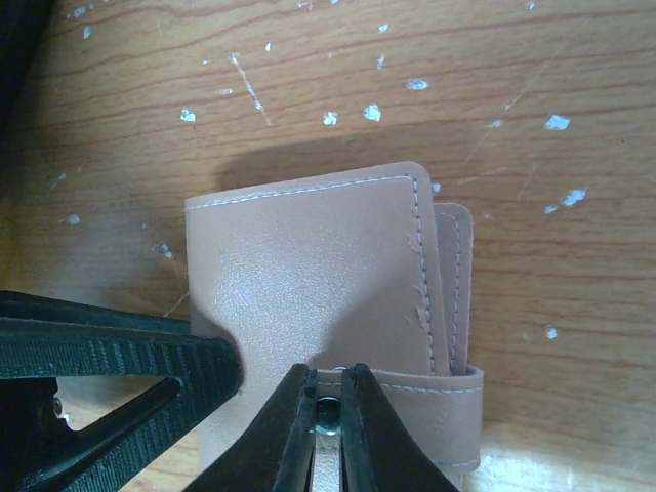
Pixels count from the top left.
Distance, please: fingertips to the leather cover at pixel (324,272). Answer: around 1 in
